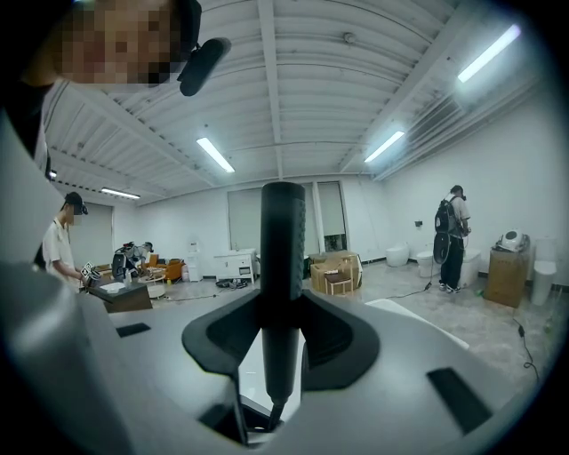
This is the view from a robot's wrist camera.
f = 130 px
Query: What is the depth value of the handle near (282, 267)?
Result: The depth is 0.10m.
Query: camera to the spot at (340, 273) distance pls
Result: Depth: 2.15m.
Query: Pick the farther one: the spot at (260, 187) or the spot at (177, 291).
Result: That would be the spot at (260, 187).
Query: In this image, is the spot at (357, 244) over 1.8m away from the camera?
Result: Yes.
Query: The spot at (163, 266) — depth?
Result: Somewhere near 3.45m.
Query: Along the viewing direction, how far away is the spot at (227, 205)?
Result: Estimated at 3.96m.
Query: What distance is the spot at (381, 231) from the camera at?
Result: The spot at (381, 231) sits about 3.77m away.
